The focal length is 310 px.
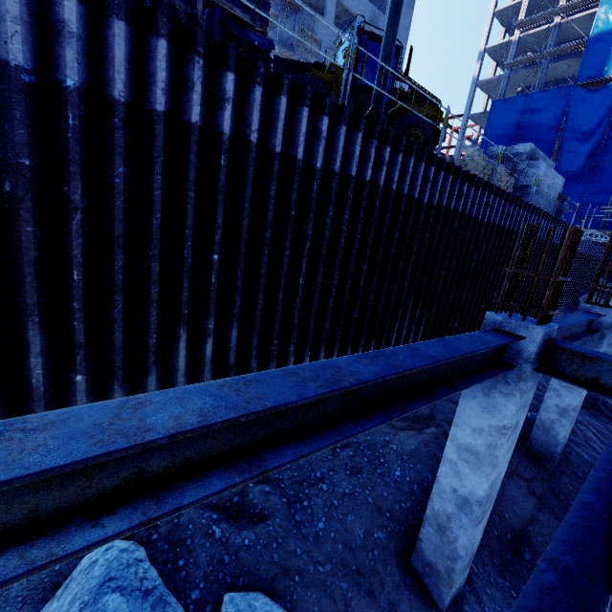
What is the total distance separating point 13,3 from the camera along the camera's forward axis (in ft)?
10.9

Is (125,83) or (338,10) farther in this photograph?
(338,10)

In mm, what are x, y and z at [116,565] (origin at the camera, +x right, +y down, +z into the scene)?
(-1825, 2496, 2941)

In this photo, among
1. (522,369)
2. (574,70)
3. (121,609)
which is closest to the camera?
(121,609)

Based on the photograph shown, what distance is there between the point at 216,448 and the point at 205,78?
5.35 m

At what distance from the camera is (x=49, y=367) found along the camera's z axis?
4.50m

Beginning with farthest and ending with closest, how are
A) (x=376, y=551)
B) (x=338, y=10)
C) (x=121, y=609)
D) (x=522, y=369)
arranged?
(x=338, y=10), (x=376, y=551), (x=522, y=369), (x=121, y=609)

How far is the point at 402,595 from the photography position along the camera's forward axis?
4.36 meters

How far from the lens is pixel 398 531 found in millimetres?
5043

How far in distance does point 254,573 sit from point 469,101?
176ft

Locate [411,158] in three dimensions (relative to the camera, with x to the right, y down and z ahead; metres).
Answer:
(2.71, -3.79, 7.86)

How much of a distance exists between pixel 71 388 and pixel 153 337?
137cm

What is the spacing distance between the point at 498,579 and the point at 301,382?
667 centimetres

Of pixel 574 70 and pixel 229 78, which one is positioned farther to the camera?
pixel 574 70

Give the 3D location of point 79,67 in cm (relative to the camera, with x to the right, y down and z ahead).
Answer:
(-280, -295, 379)

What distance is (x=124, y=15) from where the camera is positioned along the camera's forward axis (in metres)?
3.88

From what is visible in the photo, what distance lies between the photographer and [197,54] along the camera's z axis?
4.46m

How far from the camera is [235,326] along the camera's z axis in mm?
6117

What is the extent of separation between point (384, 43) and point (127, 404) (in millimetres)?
9493

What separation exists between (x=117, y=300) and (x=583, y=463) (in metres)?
11.3

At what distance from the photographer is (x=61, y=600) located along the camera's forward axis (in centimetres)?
283

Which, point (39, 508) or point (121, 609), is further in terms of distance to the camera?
point (121, 609)

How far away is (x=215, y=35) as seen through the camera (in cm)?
535
